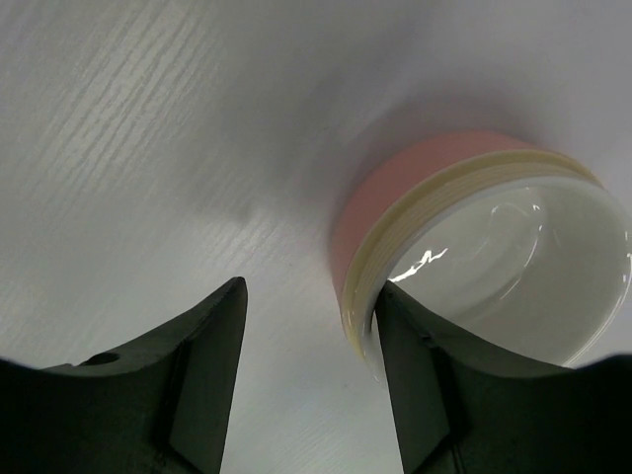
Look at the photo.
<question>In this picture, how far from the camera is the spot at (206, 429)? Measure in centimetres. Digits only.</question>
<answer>9.6</answer>
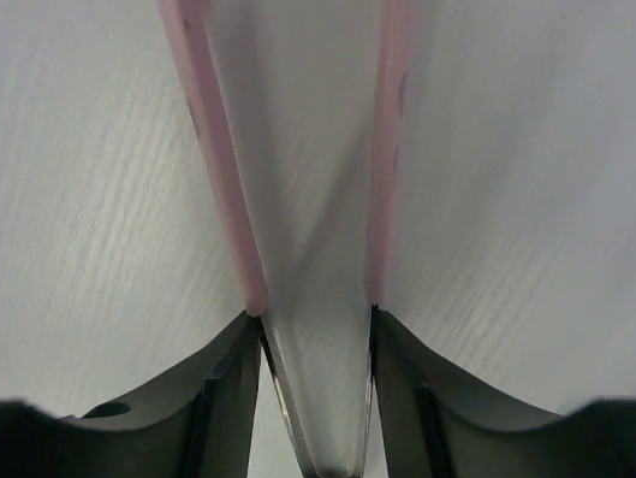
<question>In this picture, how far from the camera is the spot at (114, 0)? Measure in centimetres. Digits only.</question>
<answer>12.1</answer>
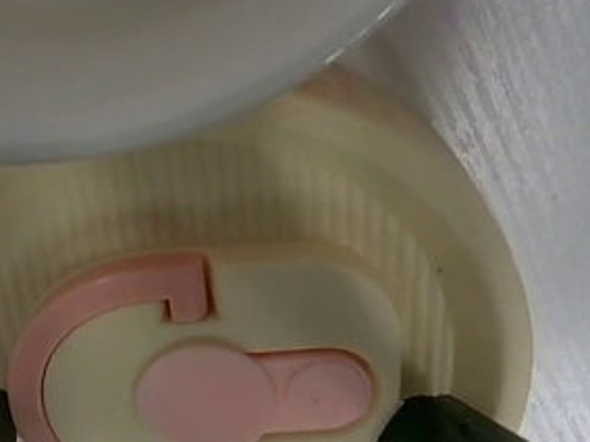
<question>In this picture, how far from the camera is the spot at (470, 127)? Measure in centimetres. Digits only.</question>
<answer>14.2</answer>
